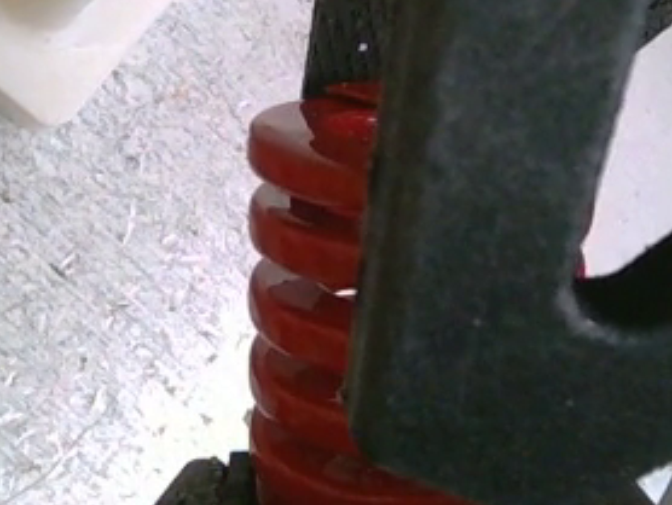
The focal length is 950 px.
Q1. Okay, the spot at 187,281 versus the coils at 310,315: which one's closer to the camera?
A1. coils at 310,315

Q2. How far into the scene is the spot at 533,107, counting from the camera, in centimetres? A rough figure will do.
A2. 4

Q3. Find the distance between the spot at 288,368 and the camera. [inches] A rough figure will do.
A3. 3

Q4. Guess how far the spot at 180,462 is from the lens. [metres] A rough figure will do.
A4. 0.22

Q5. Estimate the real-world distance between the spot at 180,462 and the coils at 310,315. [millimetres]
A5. 157

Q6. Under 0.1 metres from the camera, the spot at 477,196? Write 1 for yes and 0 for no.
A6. 1

